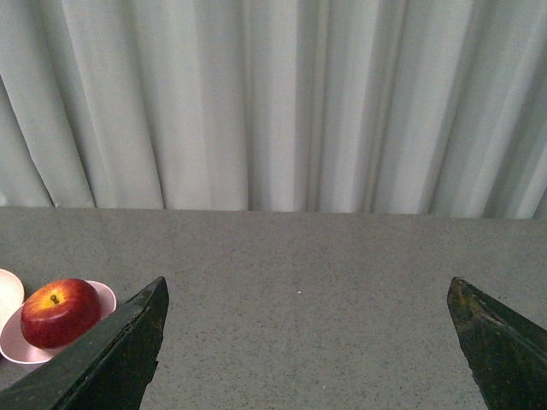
Q1. I'm trying to aim at the apple — tell me the sideways and up/down shift.
A1. 9.6 inches to the left and 8.5 inches down should do it.

Q2. Is the apple beyond where the jaws end up after a 20 inches advance along their pointing direction?
A2. no

